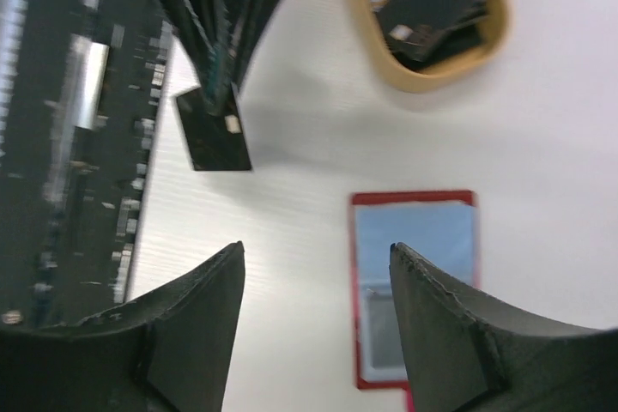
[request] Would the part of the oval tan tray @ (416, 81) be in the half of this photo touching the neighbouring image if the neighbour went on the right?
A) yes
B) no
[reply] A)
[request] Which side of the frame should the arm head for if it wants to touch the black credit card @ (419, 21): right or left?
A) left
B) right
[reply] B)
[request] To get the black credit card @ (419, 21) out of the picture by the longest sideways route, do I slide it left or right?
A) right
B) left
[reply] B)
